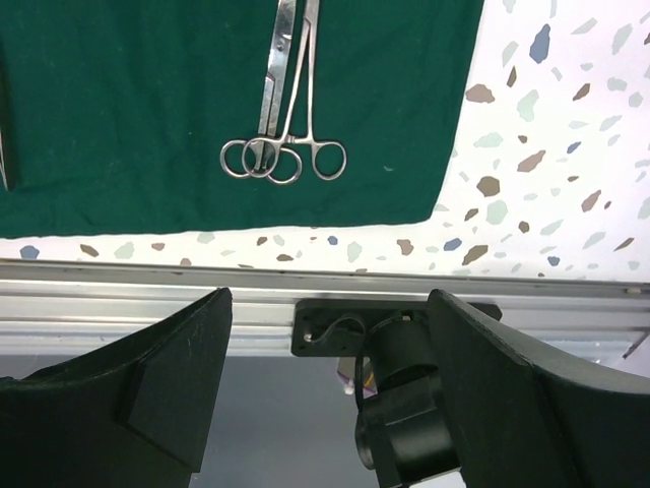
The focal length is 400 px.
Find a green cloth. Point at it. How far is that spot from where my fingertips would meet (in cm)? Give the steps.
Where the fingertips would meet: at (329, 298), depth ≈ 14.9 cm
Green cloth: at (132, 90), depth ≈ 23.3 cm
Forward = object depth - fingertip depth = 23.3 - 14.9 = 8.4 cm
Right of the fingertips ≈ -11.7 cm
Down from the fingertips ≈ -11.2 cm
Distance = √(forward² + right² + down²) = √(8.4² + (-11.7)² + (-11.2)²) = 18.2 cm
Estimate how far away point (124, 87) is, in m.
0.231
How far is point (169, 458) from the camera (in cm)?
9.2
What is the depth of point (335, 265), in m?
0.339
